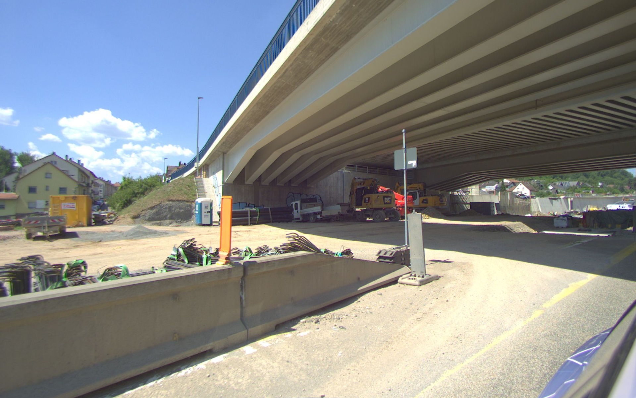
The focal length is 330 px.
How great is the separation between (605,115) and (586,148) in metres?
10.4

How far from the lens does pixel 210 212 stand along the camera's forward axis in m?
27.9

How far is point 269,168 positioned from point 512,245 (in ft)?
81.3

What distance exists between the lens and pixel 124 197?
205 ft

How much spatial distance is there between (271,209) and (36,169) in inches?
2348

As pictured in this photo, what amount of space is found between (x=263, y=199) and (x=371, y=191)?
1109 cm

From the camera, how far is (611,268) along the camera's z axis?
6927 mm

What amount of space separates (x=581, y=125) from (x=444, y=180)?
24.7 m

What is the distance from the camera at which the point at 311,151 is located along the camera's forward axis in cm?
2800

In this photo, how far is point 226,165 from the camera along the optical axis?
31.4m

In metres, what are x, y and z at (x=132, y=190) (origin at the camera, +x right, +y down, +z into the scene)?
(-35.77, -0.97, 64.96)

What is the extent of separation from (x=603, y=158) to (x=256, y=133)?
32934 mm

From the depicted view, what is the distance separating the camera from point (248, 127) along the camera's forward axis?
22620mm

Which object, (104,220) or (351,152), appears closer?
(351,152)

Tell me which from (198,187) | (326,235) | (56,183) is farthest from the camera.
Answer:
(56,183)

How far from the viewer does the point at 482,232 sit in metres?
16.2

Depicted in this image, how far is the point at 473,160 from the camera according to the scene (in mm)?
42386

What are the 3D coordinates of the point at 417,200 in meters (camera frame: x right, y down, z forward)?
(12.30, 0.60, 38.84)

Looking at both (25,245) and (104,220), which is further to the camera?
(104,220)

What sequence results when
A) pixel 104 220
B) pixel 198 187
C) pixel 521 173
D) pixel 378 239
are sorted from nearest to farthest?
pixel 378 239 → pixel 104 220 → pixel 198 187 → pixel 521 173

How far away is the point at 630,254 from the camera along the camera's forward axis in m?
8.60

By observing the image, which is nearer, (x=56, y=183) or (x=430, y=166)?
(x=430, y=166)

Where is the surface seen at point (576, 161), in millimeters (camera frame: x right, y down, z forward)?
(26849, -3306, 33623)
